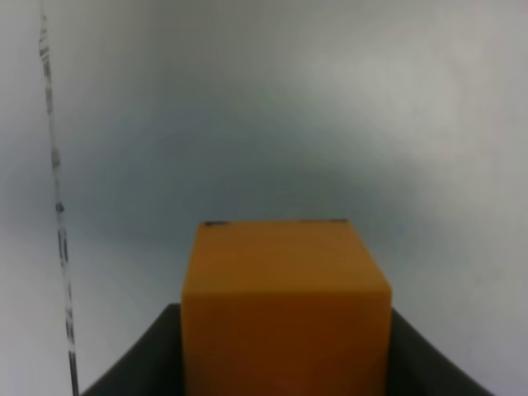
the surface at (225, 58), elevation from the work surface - 0.0 cm.
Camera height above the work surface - 19.2 cm.
